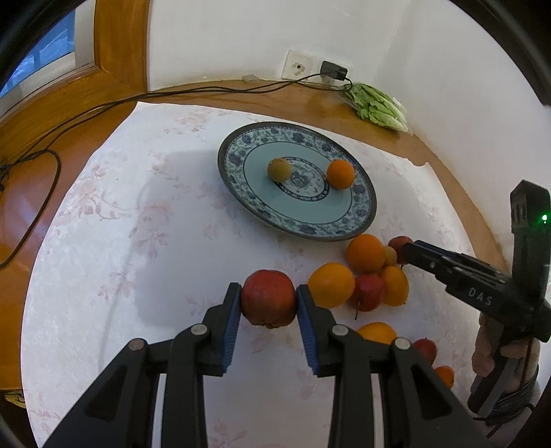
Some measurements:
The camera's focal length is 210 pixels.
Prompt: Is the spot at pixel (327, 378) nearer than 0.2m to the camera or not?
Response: yep

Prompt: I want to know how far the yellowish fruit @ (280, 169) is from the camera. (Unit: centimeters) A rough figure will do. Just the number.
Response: 19

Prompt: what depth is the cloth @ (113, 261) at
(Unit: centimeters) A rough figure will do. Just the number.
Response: 13

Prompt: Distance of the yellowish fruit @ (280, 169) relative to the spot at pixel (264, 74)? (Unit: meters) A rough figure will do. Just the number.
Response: 0.40

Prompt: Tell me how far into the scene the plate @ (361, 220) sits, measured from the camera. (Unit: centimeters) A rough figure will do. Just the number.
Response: 20

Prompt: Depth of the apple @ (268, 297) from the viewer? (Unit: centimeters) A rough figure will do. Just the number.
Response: 10

